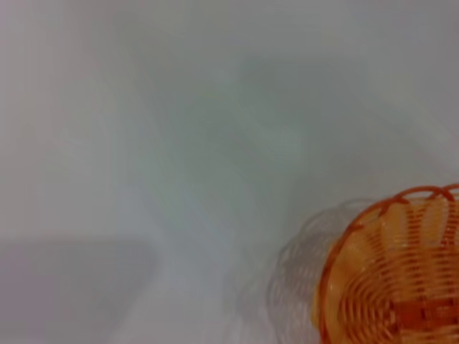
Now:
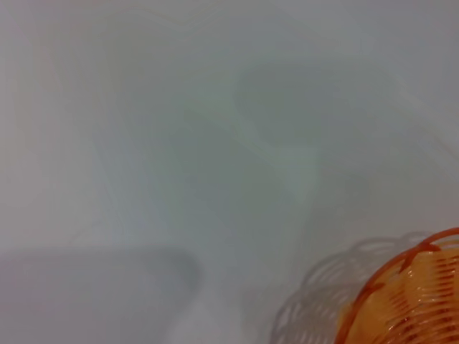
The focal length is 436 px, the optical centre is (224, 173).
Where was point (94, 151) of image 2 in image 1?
[137, 118]
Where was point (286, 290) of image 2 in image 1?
[287, 234]
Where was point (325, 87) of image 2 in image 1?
[327, 76]
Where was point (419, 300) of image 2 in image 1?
[392, 244]
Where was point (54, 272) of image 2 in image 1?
[107, 209]
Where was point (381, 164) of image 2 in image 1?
[369, 141]
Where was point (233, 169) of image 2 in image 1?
[248, 138]
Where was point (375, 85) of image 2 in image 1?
[368, 76]
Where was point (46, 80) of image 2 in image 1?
[97, 58]
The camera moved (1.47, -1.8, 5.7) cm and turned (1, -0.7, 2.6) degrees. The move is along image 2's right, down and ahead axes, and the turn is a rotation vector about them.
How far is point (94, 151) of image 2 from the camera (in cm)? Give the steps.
Same point in image 1: (137, 118)
Lens distortion: small
Without the rotation = (137, 118) rotated by (-1, 0.7, -2.6) degrees = (140, 130)
Shift in x = 140 - 94 = 46 px
Pixels from centre = 140 - 224 = -84 px
Depth = (focal length * move right - pixels from centre * move ahead) / shift = (436 * 1.47 - (-84) * 5.7) / 46 = (640.92 - (-478.8)) / 46 = 1119.72 / 46 = 24.3 cm
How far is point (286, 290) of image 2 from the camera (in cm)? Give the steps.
Same point in image 1: (287, 234)
Lens distortion: small
Without the rotation = (287, 234) rotated by (-1, 0.7, -2.6) degrees = (296, 239)
Shift in y = 239 - 290 = -51 px
Pixels from centre = 239 - 173 = 66 px
Depth = (focal length * move down - pixels from centre * move ahead) / shift = (436 * (-1.8) - 66 * 5.7) / (-51) = (-784.8 - 376.2) / (-51) = -1161 / (-51) = 22.8 cm
